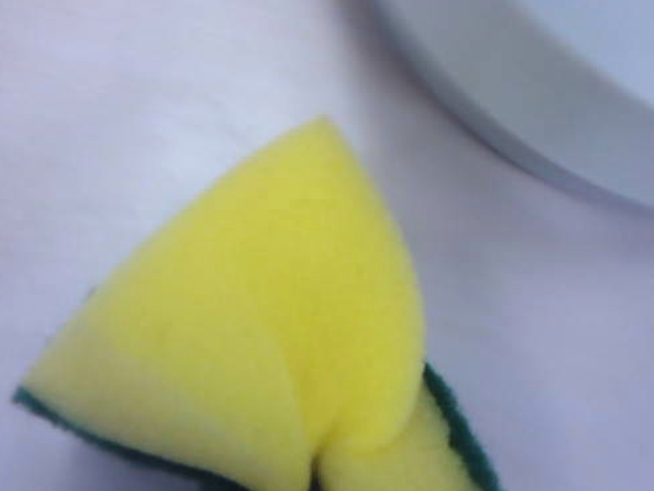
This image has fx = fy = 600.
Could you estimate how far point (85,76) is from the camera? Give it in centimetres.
About 14.7 centimetres from the camera.
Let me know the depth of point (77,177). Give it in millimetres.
I'd say 141 millimetres.
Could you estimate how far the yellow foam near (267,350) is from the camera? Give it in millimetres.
Depth: 101 millimetres.
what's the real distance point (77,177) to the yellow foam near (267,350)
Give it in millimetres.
The distance is about 71 millimetres.
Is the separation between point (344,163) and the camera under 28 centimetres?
yes
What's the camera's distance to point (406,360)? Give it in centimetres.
Close to 11.1 centimetres.
